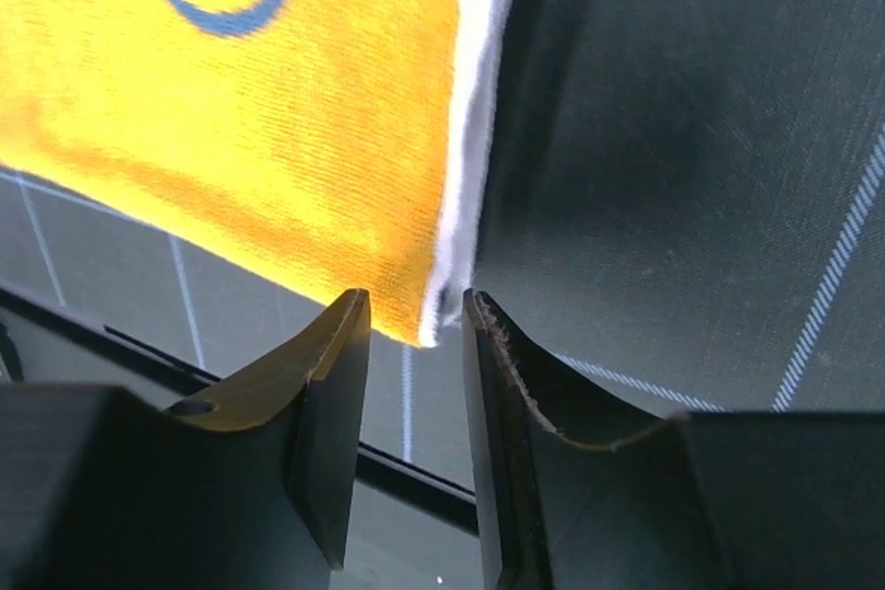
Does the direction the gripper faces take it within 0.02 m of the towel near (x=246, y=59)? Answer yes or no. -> No
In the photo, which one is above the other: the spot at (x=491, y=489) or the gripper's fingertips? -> The gripper's fingertips
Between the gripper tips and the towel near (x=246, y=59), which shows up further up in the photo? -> The towel near (x=246, y=59)
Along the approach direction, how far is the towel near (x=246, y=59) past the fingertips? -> 0.064 m
